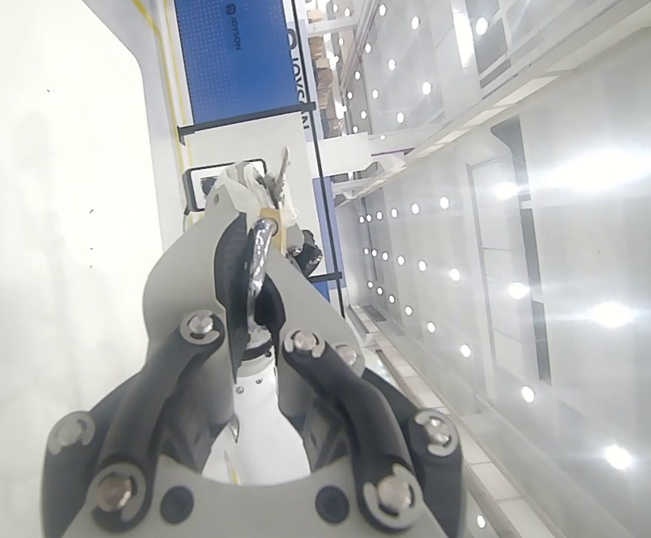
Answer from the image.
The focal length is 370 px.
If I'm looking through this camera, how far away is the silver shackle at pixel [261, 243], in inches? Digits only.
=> 4.7
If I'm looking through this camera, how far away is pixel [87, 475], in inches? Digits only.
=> 2.4
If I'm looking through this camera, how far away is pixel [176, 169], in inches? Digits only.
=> 104.2
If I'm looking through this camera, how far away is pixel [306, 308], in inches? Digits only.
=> 4.2
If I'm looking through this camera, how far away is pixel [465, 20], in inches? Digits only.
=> 177.1
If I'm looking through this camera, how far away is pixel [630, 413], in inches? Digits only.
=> 170.2
